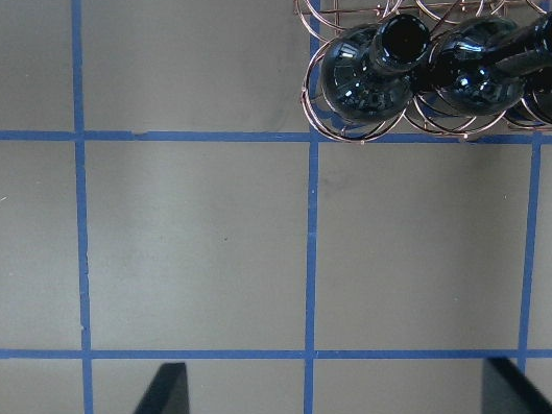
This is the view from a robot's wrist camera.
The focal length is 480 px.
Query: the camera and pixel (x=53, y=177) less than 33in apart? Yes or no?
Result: Yes.
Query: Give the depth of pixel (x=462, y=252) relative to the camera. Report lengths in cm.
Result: 51.9cm.
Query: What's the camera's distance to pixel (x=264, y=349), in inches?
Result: 21.3in.
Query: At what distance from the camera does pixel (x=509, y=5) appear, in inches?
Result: 18.9in.
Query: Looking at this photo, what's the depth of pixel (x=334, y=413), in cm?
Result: 55.1cm.
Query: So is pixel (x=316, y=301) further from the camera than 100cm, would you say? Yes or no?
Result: No.
